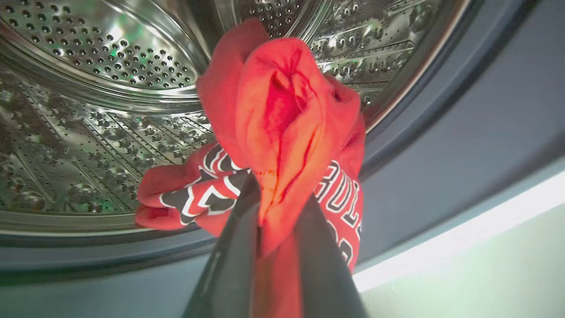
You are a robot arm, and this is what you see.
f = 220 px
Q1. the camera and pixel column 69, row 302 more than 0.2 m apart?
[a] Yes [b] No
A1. [b]

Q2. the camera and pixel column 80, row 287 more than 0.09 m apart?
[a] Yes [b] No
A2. [a]

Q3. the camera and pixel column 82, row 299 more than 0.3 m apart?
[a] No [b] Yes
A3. [a]

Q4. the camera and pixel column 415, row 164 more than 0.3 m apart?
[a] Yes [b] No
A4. [b]

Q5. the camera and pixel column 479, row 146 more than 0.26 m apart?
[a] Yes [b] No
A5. [b]

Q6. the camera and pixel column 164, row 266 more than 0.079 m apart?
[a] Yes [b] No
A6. [a]

